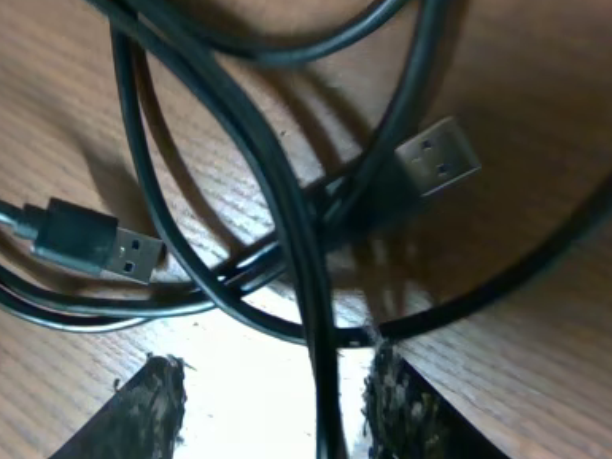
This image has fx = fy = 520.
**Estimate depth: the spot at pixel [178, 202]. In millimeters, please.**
129 mm

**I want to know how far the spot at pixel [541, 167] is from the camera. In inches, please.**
4.2 in

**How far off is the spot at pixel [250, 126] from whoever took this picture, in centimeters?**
10.1 cm

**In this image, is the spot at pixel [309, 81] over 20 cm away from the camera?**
no

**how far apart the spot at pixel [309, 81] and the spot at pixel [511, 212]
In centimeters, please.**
5.1 cm

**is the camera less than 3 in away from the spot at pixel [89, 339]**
no

